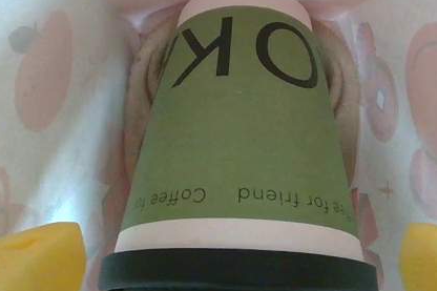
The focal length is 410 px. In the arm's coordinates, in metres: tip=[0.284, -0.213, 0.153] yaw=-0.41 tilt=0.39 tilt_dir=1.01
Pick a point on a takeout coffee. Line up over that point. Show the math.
Takeout coffee: pixel (237, 140)
Where the gripper would land: (241, 242)
Error right in the picture ≈ 0.000 m
Error up in the picture ≈ 0.021 m
Picture right, in the arm's axes = (cos(yaw), sin(yaw)) = (cos(-0.41), sin(-0.41)) = (0.917, -0.399)
Picture up, in the arm's axes = (-sin(yaw), cos(yaw)) = (0.399, 0.917)
Move = error right * picture right + error up * picture up = 0.000 * (0.917, -0.399) + 0.021 * (0.399, 0.917) = (0.008, 0.019) m
Goal = tip + move = (0.284, -0.213) + (0.008, 0.019) = (0.292, -0.194) m
Distance to move = sqrt(0.008^2 + 0.019^2) = 0.021 m
Already lined up (within 0.02 m)? 0.021 >= 0.02, so no
